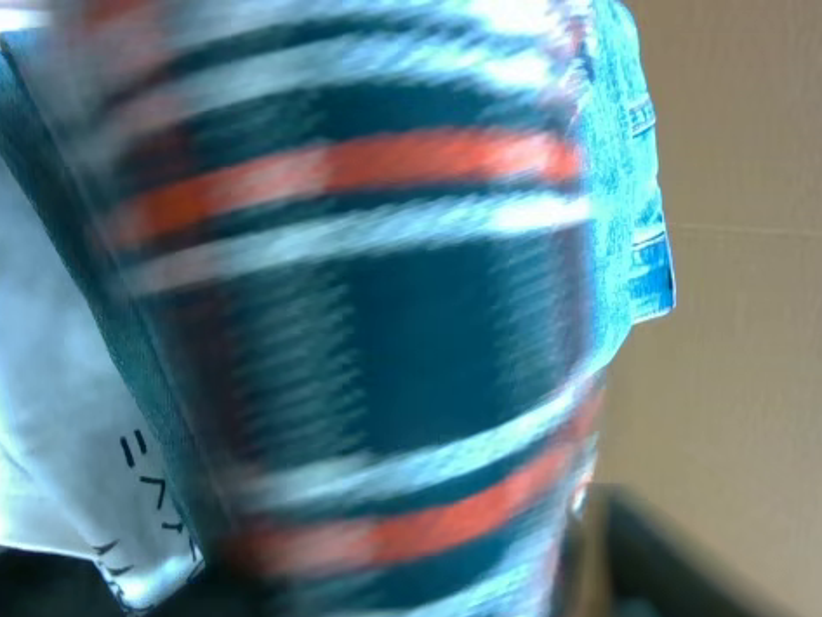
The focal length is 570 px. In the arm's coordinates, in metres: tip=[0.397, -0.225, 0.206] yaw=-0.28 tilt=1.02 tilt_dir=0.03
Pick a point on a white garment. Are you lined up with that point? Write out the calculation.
White garment: pixel (23, 431)
Spot straight below the gripper: (94, 385)
Gap right in the picture ≈ -0.016 m
Gap up in the picture ≈ -0.009 m
Picture right, in the arm's axes = (cos(yaw), sin(yaw)) = (cos(-0.28), sin(-0.28)) = (0.961, -0.276)
Picture up, in the arm's axes = (-sin(yaw), cos(yaw)) = (0.276, 0.961)
Move = gap right * picture right + gap up * picture up = -0.016 * (0.961, -0.276) + (-0.009) * (0.276, 0.961) = (-0.018, -0.004) m
New position = tip + move = (0.397, -0.225) + (-0.018, -0.004) = (0.379, -0.229) m
Distance to move = sqrt((-0.018)^2 + (-0.004)^2) = 0.018 m
Lined up (within 0.02 m)? 0.018 < 0.02, so yes
